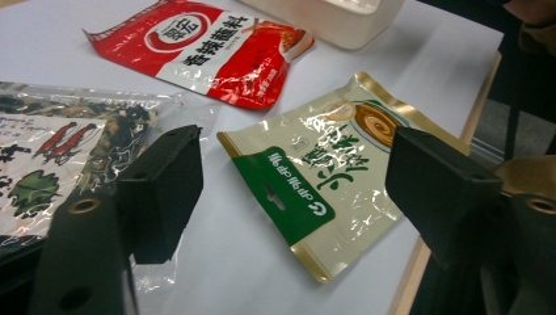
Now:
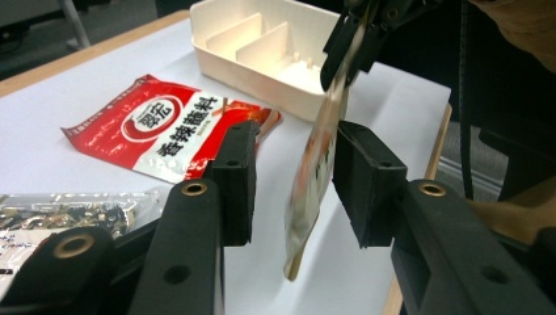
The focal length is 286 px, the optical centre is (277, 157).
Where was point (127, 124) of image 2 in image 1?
[151, 35]
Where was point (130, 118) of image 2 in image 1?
[154, 31]
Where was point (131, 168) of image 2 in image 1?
[154, 75]
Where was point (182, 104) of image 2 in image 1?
[210, 21]
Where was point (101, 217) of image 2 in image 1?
[122, 112]
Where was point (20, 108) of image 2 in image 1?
[40, 12]
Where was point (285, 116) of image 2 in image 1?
[318, 43]
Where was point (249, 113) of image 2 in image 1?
[282, 32]
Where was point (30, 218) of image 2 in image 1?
[50, 107]
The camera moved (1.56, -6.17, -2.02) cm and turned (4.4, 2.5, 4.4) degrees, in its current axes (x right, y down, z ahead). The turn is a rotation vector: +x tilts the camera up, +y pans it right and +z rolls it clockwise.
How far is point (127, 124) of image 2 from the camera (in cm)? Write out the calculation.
In image 1: (151, 35)
Lens distortion: small
With the camera's turn undone = (151, 35) rotated by (-4.4, -2.5, -4.4) degrees = (131, 68)
Shift in y = 68 − 124 = -56 px
Pixels from centre = 68 − 157 = -89 px
Depth = (focal length × move down − pixels from centre × move ahead) ÷ shift = (286 × (-6.17) − (-89) × (-2.02)) ÷ (-56) = (-1764.62 − 179.78) ÷ (-56) = -1944.4 ÷ (-56) = 34.7 cm
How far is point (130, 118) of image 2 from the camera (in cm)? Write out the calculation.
In image 1: (154, 31)
Lens distortion: small
With the camera's turn undone = (154, 31) rotated by (-4.4, -2.5, -4.4) degrees = (134, 64)
Shift in y = 64 − 118 = -54 px
Pixels from centre = 64 − 157 = -93 px
Depth = (focal length × move down − pixels from centre × move ahead) ÷ shift = (286 × (-6.17) − (-93) × (-2.02)) ÷ (-54) = (-1764.62 − 187.86) ÷ (-54) = -1952.48 ÷ (-54) = 36.2 cm
